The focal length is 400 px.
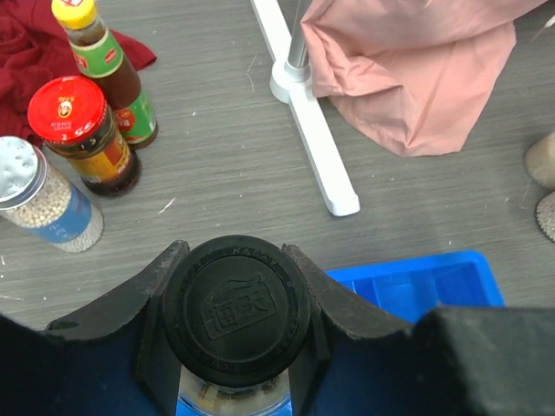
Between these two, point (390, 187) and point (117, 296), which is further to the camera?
point (390, 187)

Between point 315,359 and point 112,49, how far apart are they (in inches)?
13.29

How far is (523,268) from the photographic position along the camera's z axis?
43.5 cm

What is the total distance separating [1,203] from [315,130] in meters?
0.319

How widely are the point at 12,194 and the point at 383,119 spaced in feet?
1.219

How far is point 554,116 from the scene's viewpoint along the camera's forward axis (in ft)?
1.663

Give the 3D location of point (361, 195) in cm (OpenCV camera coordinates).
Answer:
(9.2, -1.4, 45.3)

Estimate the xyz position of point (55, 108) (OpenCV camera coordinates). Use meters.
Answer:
(-0.187, -0.084, 0.314)

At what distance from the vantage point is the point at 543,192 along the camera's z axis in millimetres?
469

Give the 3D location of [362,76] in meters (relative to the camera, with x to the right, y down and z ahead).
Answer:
(0.089, -0.139, 0.423)

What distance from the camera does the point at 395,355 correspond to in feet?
0.154

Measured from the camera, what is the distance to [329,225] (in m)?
0.438

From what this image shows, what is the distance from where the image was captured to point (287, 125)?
0.480 m

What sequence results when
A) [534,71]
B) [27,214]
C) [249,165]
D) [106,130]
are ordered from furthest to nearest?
[534,71] > [249,165] > [106,130] > [27,214]

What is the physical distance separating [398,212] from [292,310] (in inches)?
15.00

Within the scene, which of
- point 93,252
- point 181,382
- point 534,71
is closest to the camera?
point 181,382

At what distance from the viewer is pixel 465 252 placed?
1.139 ft

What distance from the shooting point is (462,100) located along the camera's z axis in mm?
491

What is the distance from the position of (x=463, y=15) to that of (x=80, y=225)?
1.459 ft

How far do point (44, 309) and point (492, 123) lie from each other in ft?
1.808

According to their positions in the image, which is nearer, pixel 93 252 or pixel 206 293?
pixel 206 293

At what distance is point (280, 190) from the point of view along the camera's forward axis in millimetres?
449
